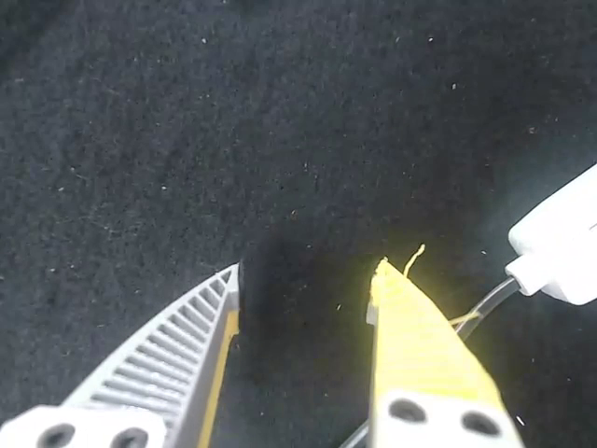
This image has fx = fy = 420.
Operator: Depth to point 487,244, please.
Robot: I'd say 14.5 cm.
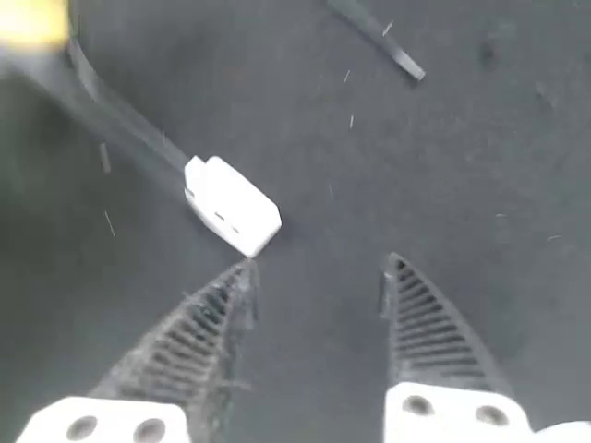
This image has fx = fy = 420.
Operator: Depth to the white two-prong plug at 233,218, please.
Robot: I'd say 22.9 cm.
